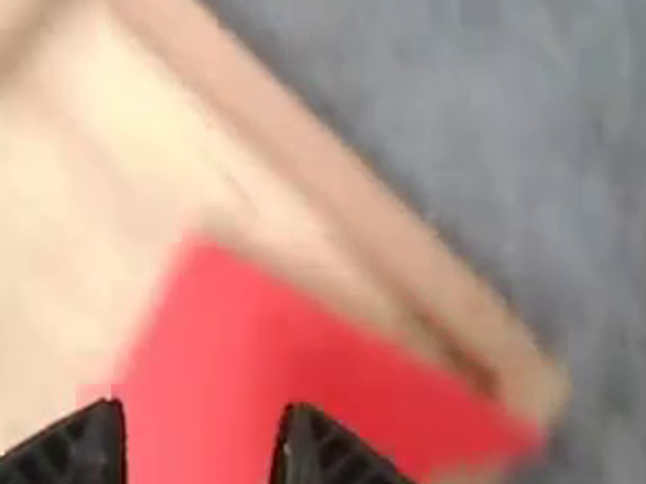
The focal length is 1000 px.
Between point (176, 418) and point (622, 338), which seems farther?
point (622, 338)

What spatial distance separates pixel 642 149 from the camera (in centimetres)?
19.2

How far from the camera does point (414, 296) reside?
0.584ft

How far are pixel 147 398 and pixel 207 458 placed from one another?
0.01 m

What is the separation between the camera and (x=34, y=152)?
174 millimetres

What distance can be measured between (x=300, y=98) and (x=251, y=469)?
6.7 cm

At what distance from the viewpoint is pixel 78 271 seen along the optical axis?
0.572 feet

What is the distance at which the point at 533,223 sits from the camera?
189 millimetres

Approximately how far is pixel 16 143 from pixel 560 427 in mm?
112

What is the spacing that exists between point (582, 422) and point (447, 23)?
0.08m

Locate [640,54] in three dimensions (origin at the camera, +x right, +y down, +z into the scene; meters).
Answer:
(0.057, -0.034, 0.192)

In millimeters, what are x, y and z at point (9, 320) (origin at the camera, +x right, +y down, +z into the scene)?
(-55, 14, 172)

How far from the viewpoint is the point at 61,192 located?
174mm

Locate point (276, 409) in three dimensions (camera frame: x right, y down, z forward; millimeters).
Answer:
(-8, 29, 171)

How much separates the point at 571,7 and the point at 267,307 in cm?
7.8

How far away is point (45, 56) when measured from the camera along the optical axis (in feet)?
0.57

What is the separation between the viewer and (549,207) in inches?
7.47

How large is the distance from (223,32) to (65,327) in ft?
0.19

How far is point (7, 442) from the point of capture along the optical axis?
0.17 meters
